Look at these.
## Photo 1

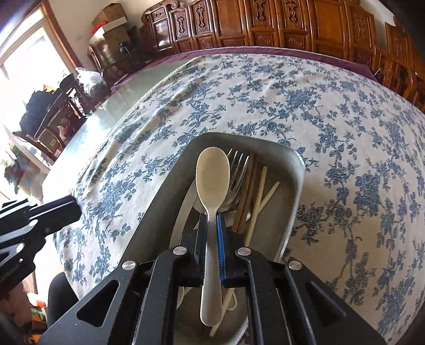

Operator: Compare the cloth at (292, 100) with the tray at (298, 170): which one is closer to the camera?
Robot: the tray
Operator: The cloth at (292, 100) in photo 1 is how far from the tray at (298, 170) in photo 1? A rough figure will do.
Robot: approximately 0.20 metres
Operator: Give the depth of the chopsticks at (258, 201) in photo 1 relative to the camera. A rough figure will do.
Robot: approximately 0.16 metres
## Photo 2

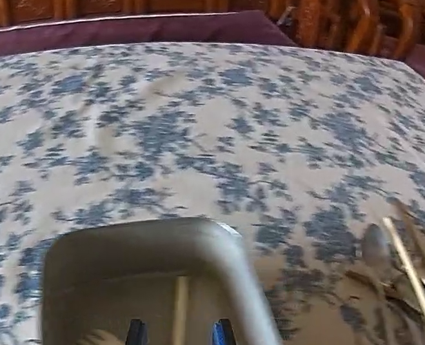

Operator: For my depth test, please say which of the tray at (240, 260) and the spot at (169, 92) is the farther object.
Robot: the spot at (169, 92)
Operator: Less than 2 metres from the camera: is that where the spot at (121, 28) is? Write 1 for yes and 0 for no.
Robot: 1
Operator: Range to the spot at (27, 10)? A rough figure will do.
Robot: approximately 1.10 metres
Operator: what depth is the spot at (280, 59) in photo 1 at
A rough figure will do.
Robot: approximately 0.37 metres
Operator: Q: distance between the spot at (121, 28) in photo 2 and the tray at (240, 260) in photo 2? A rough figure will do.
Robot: approximately 0.96 metres
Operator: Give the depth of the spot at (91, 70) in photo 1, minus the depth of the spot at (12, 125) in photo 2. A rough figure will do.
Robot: 0.74 metres
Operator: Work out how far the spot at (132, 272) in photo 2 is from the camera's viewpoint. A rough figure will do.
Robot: approximately 0.26 metres
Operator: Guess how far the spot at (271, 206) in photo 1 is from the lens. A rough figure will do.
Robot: approximately 0.17 metres
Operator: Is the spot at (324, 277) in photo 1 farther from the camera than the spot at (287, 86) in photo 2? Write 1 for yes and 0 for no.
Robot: 0
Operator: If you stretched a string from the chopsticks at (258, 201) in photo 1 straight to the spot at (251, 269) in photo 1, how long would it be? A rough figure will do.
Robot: approximately 0.11 metres
